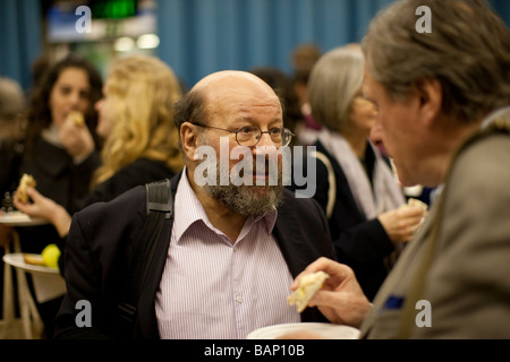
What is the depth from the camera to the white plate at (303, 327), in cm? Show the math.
Edges: (251, 332), (360, 332)
Physical size across the view ≈ 27.1 cm
Size in the image = 360 - 251 = 109 px
Focal length ≈ 550 px
Depth = focal length * physical size / size in the image = 550 * 27.1 / 109 = 136.7 cm
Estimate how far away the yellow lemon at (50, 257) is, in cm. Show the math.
Edges: (51, 243), (51, 268)
Physical size across the view ≈ 10.1 cm
Size in the image = 268 - 243 = 25 px
Depth = focal length * physical size / size in the image = 550 * 10.1 / 25 = 222.2 cm
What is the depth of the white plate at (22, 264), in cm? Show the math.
Edges: (3, 257), (58, 269)
Physical size across the view ≈ 23.6 cm
Size in the image = sqrt((58 - 3)^2 + (269 - 257)^2) = 56 px
Depth = focal length * physical size / size in the image = 550 * 23.6 / 56 = 231.8 cm
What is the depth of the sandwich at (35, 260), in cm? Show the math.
Edges: (23, 258), (43, 260)
Physical size across the view ≈ 8.7 cm
Size in the image = sqrt((43 - 23)^2 + (260 - 258)^2) = 20 px
Depth = focal length * physical size / size in the image = 550 * 8.7 / 20 = 239.2 cm
